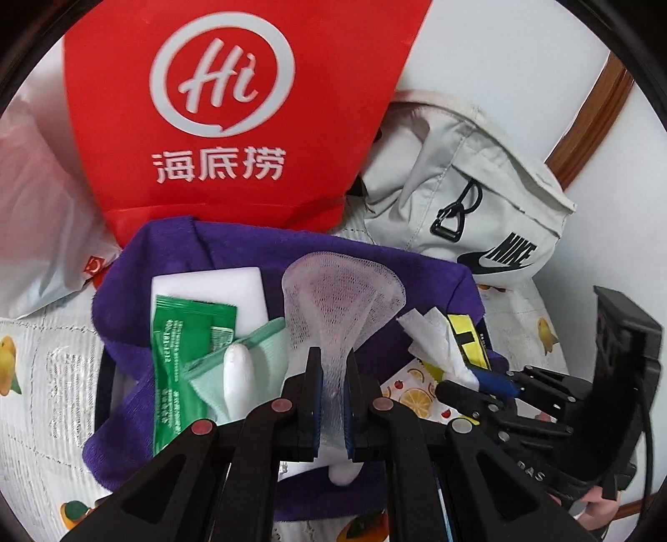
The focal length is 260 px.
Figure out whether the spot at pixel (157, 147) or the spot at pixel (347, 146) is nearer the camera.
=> spot at pixel (157, 147)
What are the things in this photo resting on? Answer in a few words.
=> A white cloth with a fruit pattern
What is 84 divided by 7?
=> 84 divided by 7 is 12.
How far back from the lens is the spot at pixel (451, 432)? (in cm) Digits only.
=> 6.1
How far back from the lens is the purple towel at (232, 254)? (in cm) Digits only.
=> 20.1
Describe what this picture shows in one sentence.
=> A robot gripper reaches toward a white mesh net above a purple cloth-lined container of small items, with a red Hi shopping bag and a pale Nike bag behind it.
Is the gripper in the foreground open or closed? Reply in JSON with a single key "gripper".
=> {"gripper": "open"}
